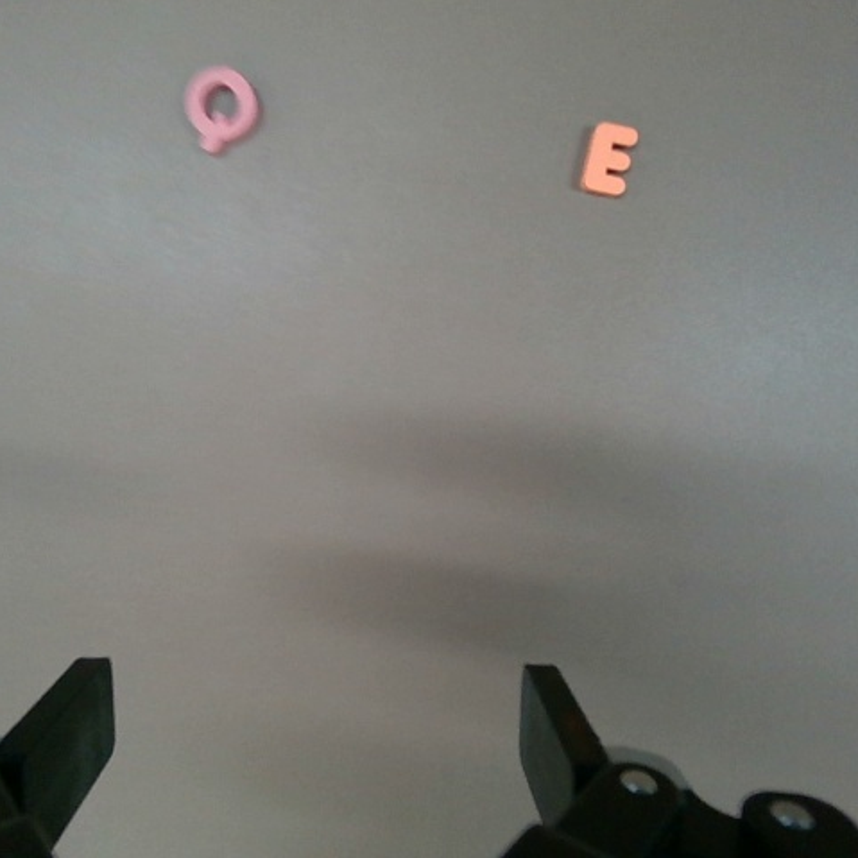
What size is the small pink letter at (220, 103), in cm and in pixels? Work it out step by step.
True span ≈ 3.5 cm
Edges: (206, 71), (237, 139)
Apparent span = sqrt((237 - 206)^2 + (139 - 71)^2) = 75 px
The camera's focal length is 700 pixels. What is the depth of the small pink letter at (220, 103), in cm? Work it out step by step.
Depth = focal length * true span / apparent span = 700 * 3.5 / 75 = 32.7 cm
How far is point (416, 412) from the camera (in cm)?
35.9
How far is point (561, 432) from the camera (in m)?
0.360
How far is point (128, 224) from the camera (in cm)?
34.6
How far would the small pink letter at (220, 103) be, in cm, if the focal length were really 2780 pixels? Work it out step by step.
Depth = focal length * true span / apparent span = 2780 * 3.5 / 75 = 129.7 cm
